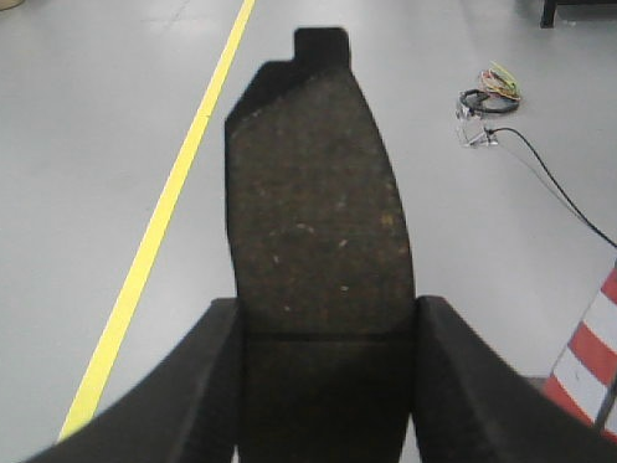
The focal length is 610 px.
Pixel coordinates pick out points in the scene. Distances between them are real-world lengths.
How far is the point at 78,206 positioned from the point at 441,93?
129.1 cm

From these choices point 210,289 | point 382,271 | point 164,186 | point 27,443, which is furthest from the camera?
point 164,186

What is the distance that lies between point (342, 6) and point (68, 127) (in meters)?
1.42

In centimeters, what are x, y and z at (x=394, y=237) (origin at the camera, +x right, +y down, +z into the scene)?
(1.7, 0.1, 11.9)

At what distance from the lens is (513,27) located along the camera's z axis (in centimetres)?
258.7

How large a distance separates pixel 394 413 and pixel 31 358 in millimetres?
1496

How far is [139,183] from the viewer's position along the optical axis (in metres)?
1.93

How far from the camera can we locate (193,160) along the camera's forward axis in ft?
6.55

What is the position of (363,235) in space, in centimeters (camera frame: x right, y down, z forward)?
(1.1, 0.1, 11.9)

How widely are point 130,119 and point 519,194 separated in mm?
1374

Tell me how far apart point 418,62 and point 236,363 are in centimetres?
244.8

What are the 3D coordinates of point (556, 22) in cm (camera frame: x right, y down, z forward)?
(107.1, -90.1, 258.5)

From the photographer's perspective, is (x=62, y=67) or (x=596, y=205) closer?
(x=596, y=205)

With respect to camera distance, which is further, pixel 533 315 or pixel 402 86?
pixel 402 86

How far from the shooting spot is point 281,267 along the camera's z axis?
0.12 meters

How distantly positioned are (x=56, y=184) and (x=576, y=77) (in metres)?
1.85

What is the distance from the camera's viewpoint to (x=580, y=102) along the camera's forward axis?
2.09 m

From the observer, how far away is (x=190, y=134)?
2.12 metres

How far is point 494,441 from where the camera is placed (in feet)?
0.25

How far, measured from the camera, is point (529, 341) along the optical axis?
1367 mm

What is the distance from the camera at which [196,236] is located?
1708 mm

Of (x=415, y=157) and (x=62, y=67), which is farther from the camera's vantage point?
(x=62, y=67)

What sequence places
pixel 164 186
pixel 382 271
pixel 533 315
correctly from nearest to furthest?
pixel 382 271, pixel 533 315, pixel 164 186
